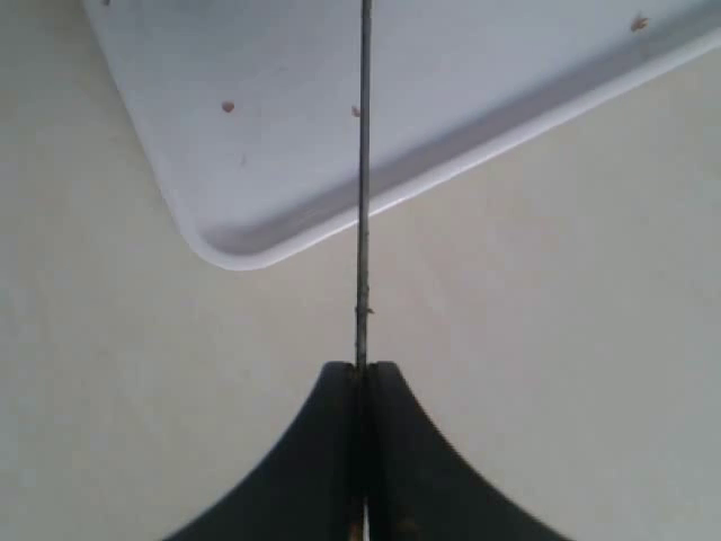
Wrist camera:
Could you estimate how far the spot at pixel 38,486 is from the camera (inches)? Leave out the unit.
10
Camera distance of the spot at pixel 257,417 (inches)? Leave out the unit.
9
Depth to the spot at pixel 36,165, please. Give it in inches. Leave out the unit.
10
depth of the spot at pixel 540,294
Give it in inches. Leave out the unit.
9
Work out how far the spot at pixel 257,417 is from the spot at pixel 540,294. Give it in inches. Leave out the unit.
5
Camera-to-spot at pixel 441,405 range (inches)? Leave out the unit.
9
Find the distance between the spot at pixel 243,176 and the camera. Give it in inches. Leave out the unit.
9
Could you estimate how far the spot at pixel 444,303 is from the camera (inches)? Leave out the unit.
9
